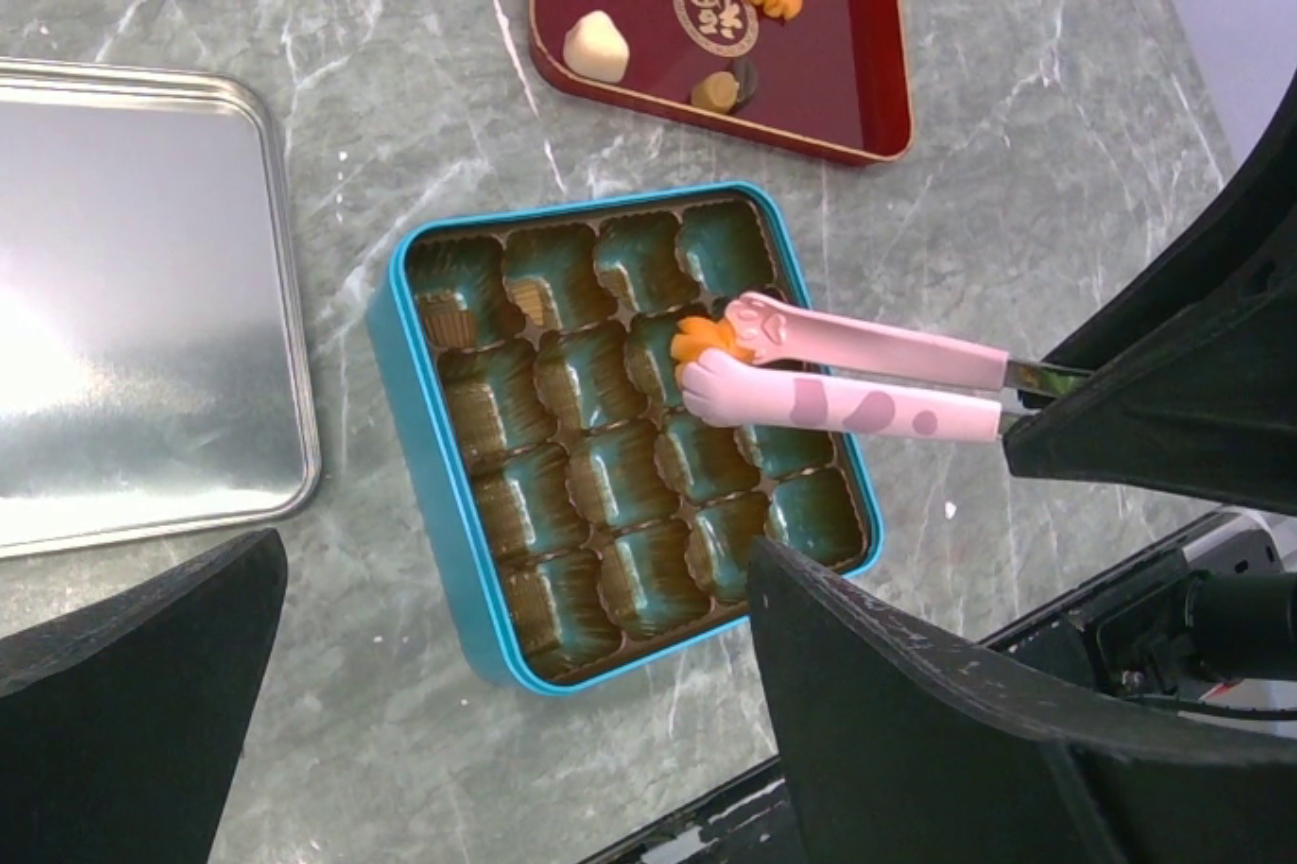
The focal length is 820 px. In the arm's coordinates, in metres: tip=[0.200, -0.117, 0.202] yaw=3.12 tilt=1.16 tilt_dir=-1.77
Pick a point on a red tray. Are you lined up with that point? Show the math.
Red tray: pixel (827, 108)
Spot straight below the gripper: (340, 608)
Gap right in the picture ≈ 0.258 m
Gap up in the picture ≈ 0.297 m
Picture right, in the arm's axes = (cos(yaw), sin(yaw)) = (cos(3.12), sin(3.12)) = (-1.000, 0.022)
Picture up, in the arm's axes = (-sin(yaw), cos(yaw)) = (-0.022, -1.000)
Move = gap right * picture right + gap up * picture up = 0.258 * (-1.000, 0.022) + 0.297 * (-0.022, -1.000) = (-0.265, -0.291) m
Goal = tip + move = (0.200, -0.117) + (-0.265, -0.291) = (-0.065, -0.408) m
Distance to move = sqrt((-0.265)^2 + (-0.291)^2) = 0.394 m
Lined up (within 0.02 m)? 0.394 >= 0.02, so no
